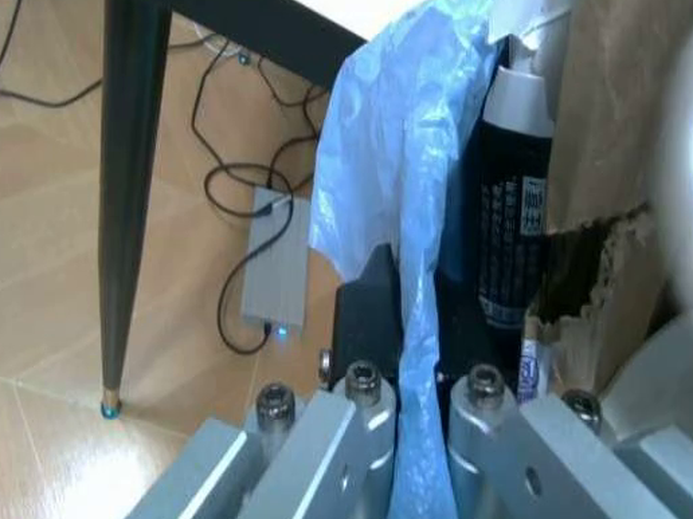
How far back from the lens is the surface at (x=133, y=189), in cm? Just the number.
45
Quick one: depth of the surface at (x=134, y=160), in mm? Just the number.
421
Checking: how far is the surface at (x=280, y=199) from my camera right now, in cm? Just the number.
105
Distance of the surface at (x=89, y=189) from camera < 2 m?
Yes
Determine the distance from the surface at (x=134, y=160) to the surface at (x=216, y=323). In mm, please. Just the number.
520
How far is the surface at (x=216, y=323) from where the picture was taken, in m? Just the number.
0.91
